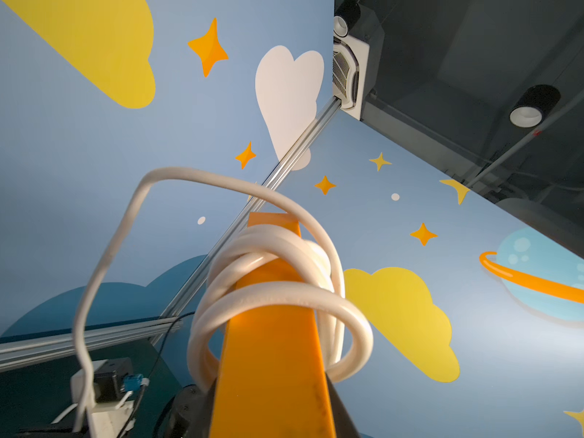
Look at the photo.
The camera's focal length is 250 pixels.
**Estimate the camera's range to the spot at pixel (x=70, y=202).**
0.329m.

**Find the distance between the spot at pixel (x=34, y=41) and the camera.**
0.224m.

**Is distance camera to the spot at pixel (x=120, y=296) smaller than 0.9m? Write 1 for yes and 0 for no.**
1

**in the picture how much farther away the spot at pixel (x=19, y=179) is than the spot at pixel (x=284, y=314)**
0.178m.

